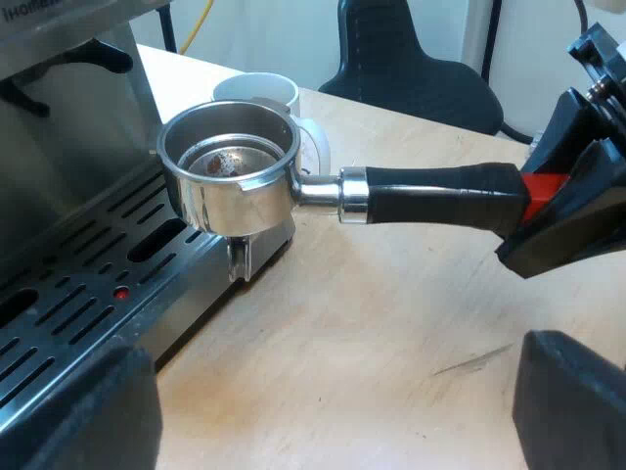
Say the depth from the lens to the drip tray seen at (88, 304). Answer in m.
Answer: roughly 0.397 m
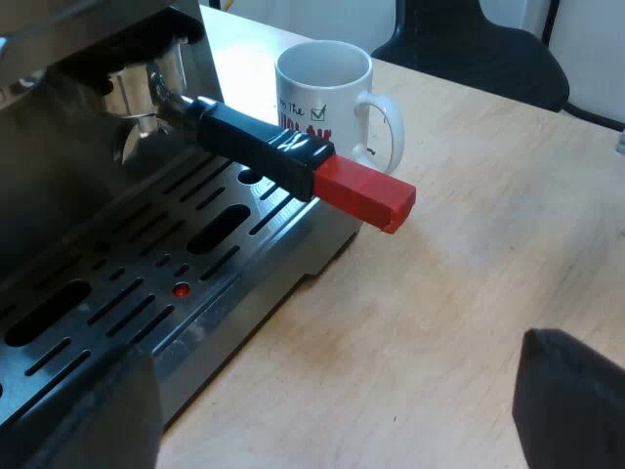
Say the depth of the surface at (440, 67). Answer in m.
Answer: roughly 1.031 m
